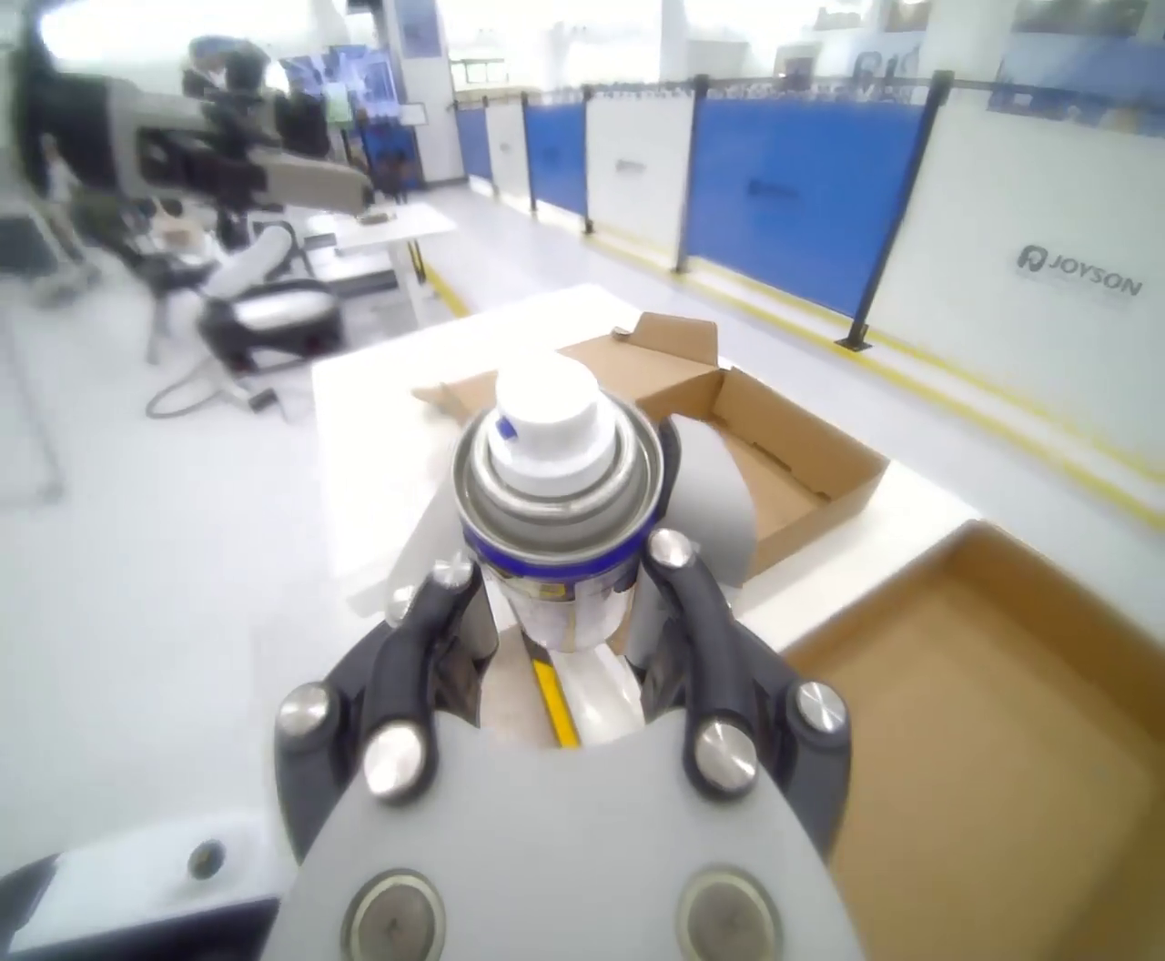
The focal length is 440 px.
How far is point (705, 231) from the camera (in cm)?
299.0
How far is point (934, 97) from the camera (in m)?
1.59
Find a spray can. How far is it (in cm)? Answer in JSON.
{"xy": [560, 471], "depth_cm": 6.9}
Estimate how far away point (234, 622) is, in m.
1.25
